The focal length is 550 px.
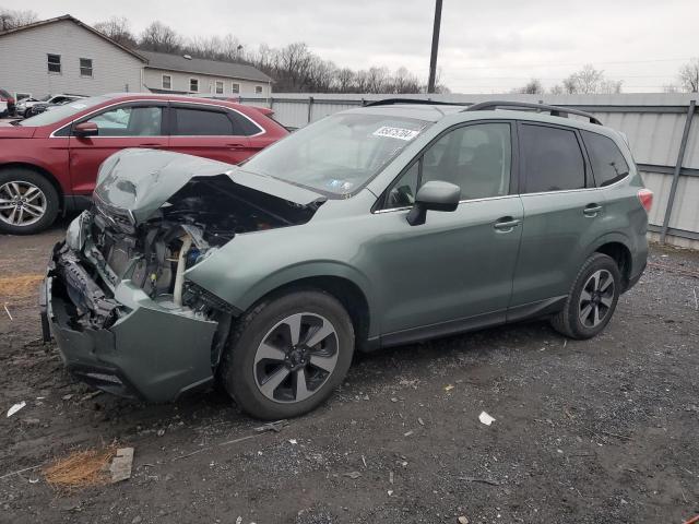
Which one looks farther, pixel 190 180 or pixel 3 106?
pixel 3 106

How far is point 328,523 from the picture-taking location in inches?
94.8

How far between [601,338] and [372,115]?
2.79 metres

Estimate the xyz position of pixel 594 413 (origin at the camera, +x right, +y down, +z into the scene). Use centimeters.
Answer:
(157, 97, 355)

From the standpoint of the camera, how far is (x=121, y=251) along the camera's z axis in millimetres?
3176

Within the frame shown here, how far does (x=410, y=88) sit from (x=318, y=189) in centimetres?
6013

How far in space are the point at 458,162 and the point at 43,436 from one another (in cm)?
288

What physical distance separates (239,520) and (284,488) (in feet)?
0.92

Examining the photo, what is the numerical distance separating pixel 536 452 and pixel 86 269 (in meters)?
2.79

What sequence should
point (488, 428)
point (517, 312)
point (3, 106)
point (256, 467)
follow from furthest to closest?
point (3, 106) > point (517, 312) > point (488, 428) > point (256, 467)

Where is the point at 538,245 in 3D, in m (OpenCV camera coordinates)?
(1.36, -0.12, 3.98)

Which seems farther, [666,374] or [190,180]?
[666,374]

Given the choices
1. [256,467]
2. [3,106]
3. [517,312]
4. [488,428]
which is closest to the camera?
[256,467]

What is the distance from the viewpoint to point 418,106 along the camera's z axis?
4074mm

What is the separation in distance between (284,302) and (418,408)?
1158mm

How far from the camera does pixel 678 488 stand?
2.86 meters

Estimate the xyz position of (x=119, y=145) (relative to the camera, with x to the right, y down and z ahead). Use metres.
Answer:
(-2.88, -1.46, 6.94)

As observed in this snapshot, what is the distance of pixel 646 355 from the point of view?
15.0ft

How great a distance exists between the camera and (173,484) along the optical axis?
257 cm

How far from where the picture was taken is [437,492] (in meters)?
2.67

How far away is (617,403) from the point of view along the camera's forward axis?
3709 millimetres

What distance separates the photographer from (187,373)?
108 inches

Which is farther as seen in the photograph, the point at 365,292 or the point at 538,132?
the point at 538,132
